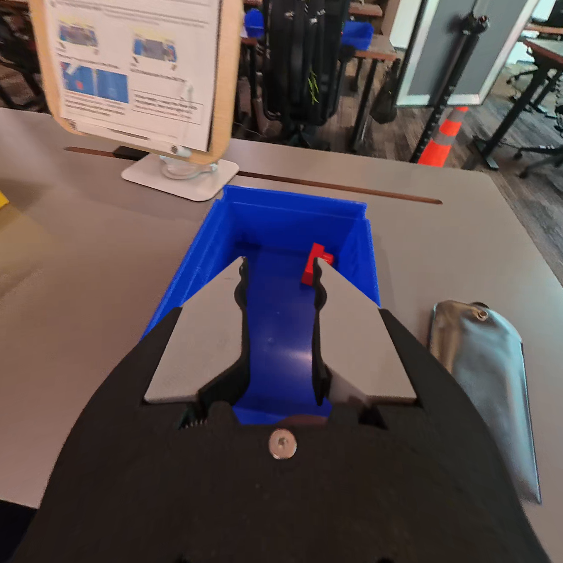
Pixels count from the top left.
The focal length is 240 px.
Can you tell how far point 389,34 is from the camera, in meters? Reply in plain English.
Measured from the camera, point 389,34 is 4.418 m away.

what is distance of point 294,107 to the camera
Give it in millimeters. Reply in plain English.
From the lens, point 294,107 is about 1559 mm away.

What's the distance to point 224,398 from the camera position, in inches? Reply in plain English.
The z-distance from the camera to point 224,398 is 2.7 in.

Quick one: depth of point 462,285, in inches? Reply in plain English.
Point 462,285 lies at roughly 15.4 in from the camera.

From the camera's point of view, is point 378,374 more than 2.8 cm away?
yes

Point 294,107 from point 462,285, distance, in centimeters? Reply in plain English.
The distance separating point 294,107 and point 462,285 is roughly 165.6 cm.

